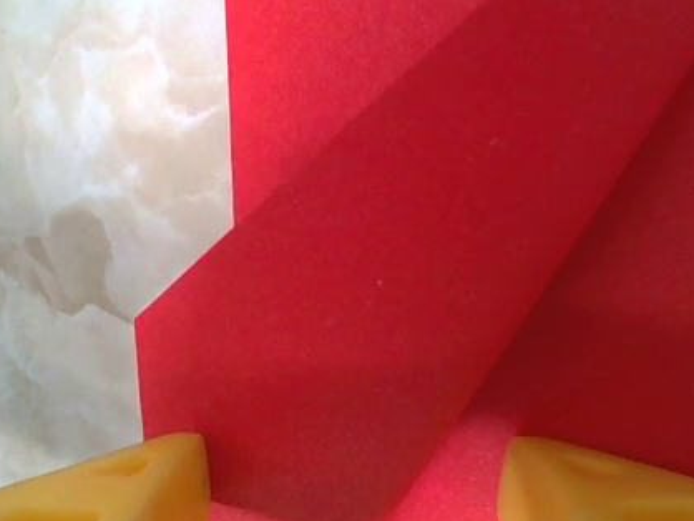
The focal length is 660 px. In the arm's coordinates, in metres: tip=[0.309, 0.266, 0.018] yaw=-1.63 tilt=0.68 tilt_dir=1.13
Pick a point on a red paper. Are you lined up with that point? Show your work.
Red paper: pixel (326, 344)
Where the gripper would land if lowered vertically: (377, 452)
Error right in the picture: about -0.007 m
Error up in the picture: about 0.017 m
Picture right, in the arm's axes = (cos(yaw), sin(yaw)) = (cos(-1.63), sin(-1.63)) = (-0.059, -0.998)
Picture up, in the arm's axes = (-sin(yaw), cos(yaw)) = (0.998, -0.059)
Move = error right * picture right + error up * picture up = -0.007 * (-0.059, -0.998) + 0.017 * (0.998, -0.059) = (0.017, 0.006) m
Goal = tip + move = (0.309, 0.266) + (0.017, 0.006) = (0.326, 0.272) m
Length of the move = sqrt(0.017^2 + 0.006^2) = 0.018 m
Lined up (within 0.02 m)? 0.018 < 0.02, so yes
